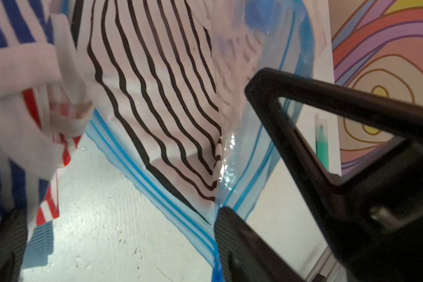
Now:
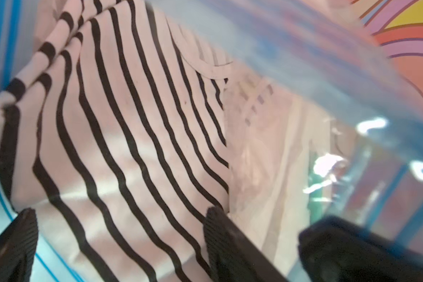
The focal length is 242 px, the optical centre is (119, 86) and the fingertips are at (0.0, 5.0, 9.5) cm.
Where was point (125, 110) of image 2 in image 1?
[146, 39]
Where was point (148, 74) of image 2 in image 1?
[164, 19]
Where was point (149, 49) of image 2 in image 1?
[165, 1]
